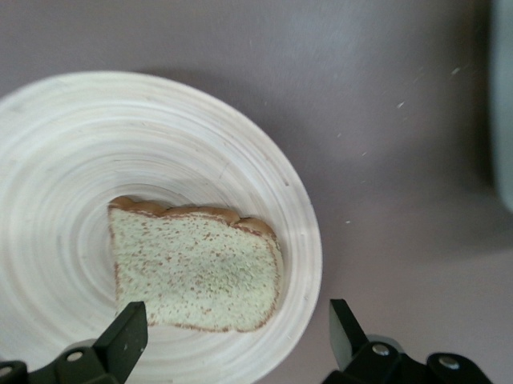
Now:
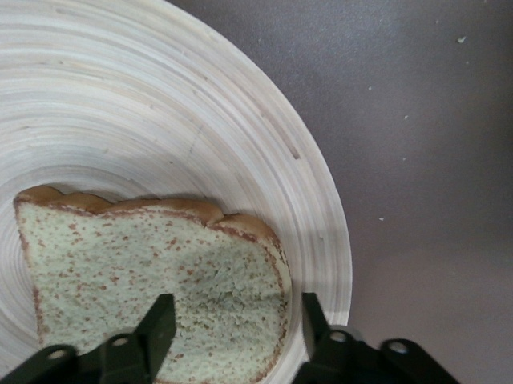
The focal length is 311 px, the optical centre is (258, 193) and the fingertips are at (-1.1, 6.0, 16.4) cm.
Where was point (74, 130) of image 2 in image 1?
[145, 162]
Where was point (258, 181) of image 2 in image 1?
[263, 197]
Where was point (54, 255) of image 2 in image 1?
[130, 242]
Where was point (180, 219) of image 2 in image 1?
[213, 221]
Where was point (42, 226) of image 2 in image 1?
[124, 223]
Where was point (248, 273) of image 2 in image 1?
[255, 256]
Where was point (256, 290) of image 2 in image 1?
[260, 267]
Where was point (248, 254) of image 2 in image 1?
[255, 243]
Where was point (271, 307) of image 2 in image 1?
[269, 278]
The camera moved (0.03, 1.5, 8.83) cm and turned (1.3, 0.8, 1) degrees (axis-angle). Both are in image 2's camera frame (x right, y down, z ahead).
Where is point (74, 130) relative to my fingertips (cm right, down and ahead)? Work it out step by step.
In image 1: (145, 162)
Lens distortion: small
Corrected for the turn = (145, 162) rotated by (-1.3, -0.8, -1) degrees = (140, 171)
Shift in x = 140 − 74 = 66 px
Pixels from centre = 140 − 258 = -118 px
Depth = (focal length × move right − pixels from centre × move ahead) / shift = (311 × 0.03 − (-118) × 8.83) / 66 = (9.33 − (-1041.94)) / 66 = 1051.27 / 66 = 15.9 cm
Right of the camera = (x − centre x) × depth / focal length = (74 − 258) × 15.9 / 311 = -9.4 cm
Down from the camera = (y − centre y) × depth / focal length = (130 − 193) × 15.9 / 311 = -3.2 cm
From the fingertips = (right, down, depth) − fingertips = (-9.4, -3.2, 15.9) − (-1.1, 6.0, 16.4) = (-8.3, -9.2, -0.5) cm
Between the fingers? no
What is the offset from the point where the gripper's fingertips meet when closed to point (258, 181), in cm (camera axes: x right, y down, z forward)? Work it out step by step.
In image 1: (263, 197)
Lens distortion: small
Corrected for the turn = (263, 197) rotated by (-1.3, -0.8, -1) degrees = (259, 204)
Shift in y = 204 − 181 = 23 px
Pixels from centre = 204 − 193 = 11 px
Depth = (focal length × move down − pixels from centre × move ahead) / shift = (311 × 1.5 − 11 × 8.83) / 23 = (466.5 − 97.13) / 23 = 369.37 / 23 = 16.1 cm
Right of the camera = (x − centre x) × depth / focal length = (258 − 258) × 16.1 / 311 = 0.0 cm
Down from the camera = (y − centre y) × depth / focal length = (181 − 193) × 16.1 / 311 = -0.6 cm
From the fingertips = (right, down, depth) − fingertips = (0.0, -0.6, 16.1) − (-1.1, 6.0, 16.4) = (1.1, -6.6, -0.3) cm
Between the fingers? no
